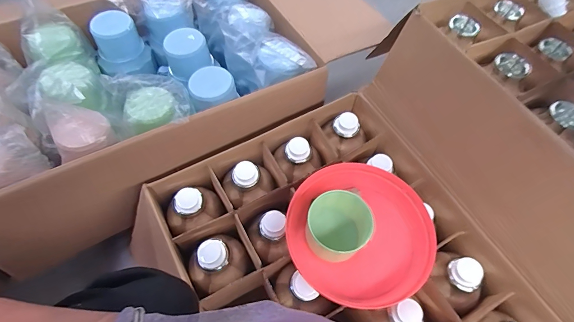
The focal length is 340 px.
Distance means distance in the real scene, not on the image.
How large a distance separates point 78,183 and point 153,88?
22.6cm

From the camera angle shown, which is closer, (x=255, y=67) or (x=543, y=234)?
(x=543, y=234)

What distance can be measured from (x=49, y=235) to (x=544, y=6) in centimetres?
99.7

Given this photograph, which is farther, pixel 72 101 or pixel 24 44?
pixel 24 44

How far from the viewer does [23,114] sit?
2.258 feet

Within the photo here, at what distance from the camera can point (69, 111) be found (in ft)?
1.974

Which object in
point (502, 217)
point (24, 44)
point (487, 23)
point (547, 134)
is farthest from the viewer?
point (24, 44)

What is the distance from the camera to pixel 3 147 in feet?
1.847

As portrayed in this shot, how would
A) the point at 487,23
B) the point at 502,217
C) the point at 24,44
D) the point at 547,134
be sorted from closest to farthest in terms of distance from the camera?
the point at 547,134 → the point at 502,217 → the point at 487,23 → the point at 24,44

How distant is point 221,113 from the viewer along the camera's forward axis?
0.644 m

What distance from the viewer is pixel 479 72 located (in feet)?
1.772

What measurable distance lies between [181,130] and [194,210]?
148mm

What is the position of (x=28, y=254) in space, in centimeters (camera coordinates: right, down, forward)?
(-46.2, 16.7, 61.5)

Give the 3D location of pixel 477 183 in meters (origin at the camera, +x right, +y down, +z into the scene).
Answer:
(0.333, 0.040, 0.603)

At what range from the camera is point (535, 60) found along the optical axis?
23.17 inches

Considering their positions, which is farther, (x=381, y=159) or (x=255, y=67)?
(x=255, y=67)

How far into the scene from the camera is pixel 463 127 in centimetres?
58.0

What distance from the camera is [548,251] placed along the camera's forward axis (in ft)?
1.822

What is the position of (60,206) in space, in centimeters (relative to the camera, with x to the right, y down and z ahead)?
(-39.3, 7.9, 59.7)

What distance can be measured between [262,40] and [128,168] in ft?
1.233

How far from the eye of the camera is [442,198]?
63.2cm

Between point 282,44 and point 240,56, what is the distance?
0.095 meters

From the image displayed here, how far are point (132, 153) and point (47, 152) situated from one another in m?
0.234
